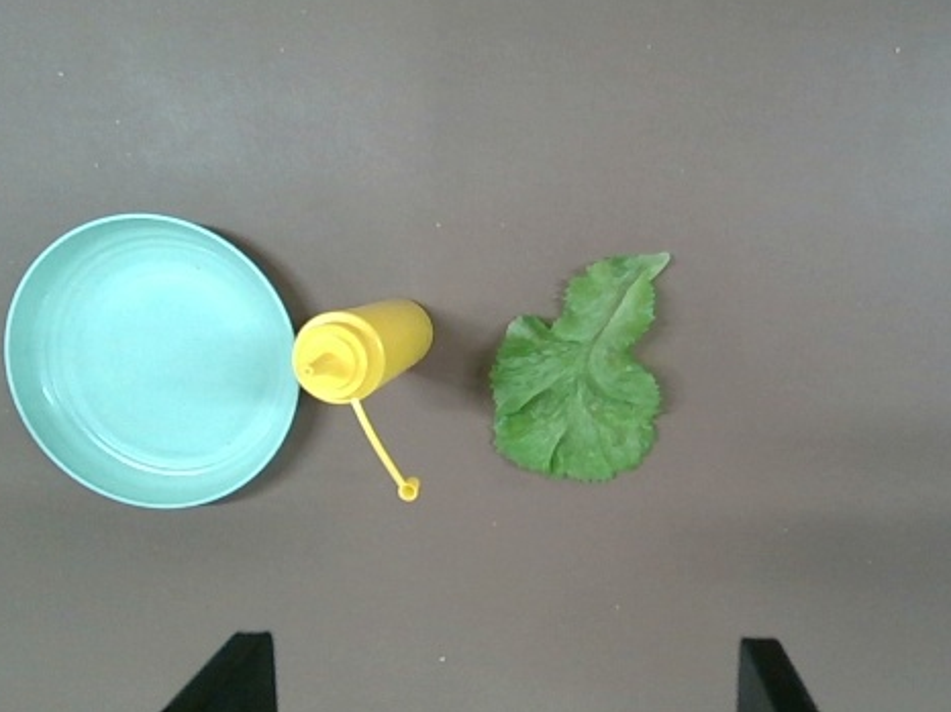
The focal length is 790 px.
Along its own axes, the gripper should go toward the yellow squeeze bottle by 0.091 meters to the left and 0.042 meters up.
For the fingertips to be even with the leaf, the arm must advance 0.374 meters.
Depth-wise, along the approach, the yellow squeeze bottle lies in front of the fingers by 0.232 meters.
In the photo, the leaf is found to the right of the gripper.
